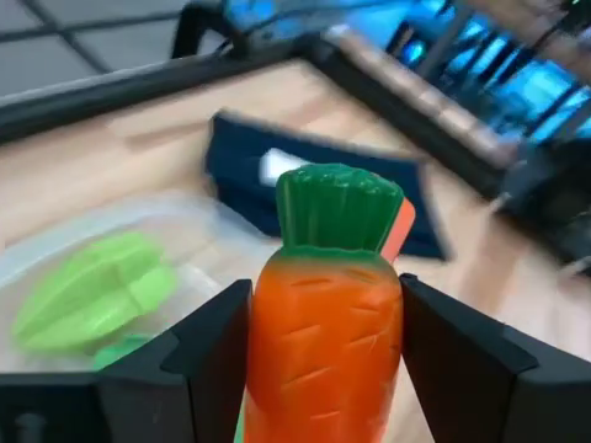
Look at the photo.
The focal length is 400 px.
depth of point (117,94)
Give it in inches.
Approximately 13.1in.
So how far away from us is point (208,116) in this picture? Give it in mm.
Close to 380mm.
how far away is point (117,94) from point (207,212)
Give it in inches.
Somewhere around 5.3in.
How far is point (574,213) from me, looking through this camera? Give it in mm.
Around 436mm.
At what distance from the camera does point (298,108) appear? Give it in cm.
Its depth is about 45.2cm.
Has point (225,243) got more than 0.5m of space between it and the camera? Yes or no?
No
